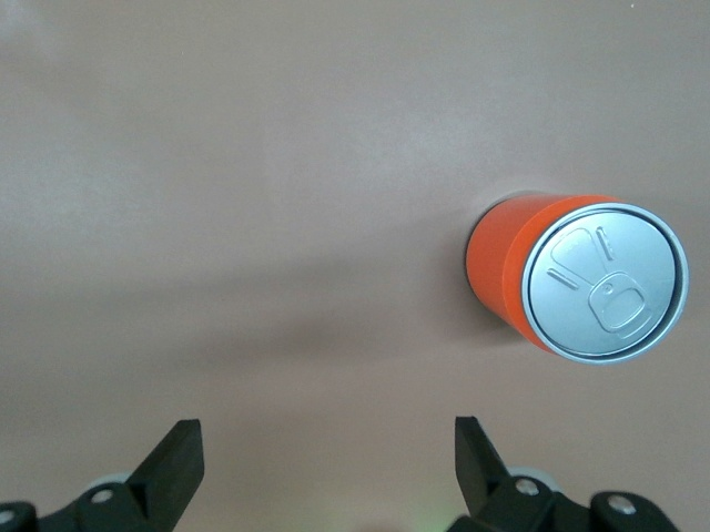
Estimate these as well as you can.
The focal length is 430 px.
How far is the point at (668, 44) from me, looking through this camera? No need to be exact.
Seen from the camera, the point at (668, 44) lies at a depth of 57 cm.

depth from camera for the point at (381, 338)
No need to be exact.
Seen from the camera, the point at (381, 338) lies at a depth of 64 cm.

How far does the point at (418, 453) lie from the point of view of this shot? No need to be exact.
The camera's distance to the point at (418, 453) comes out to 67 cm.

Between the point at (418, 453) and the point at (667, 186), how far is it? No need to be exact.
Measured point to point, the point at (667, 186) and the point at (418, 453) are 54 cm apart.

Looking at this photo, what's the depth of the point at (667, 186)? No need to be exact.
The point at (667, 186) appears at a camera distance of 60 cm.

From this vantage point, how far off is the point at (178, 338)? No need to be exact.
From the lens, the point at (178, 338) is about 65 cm away.

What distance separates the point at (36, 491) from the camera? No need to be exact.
The point at (36, 491) sits 69 cm from the camera.

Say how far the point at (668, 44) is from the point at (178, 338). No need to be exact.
The vector from the point at (668, 44) to the point at (178, 338) has a length of 80 cm.

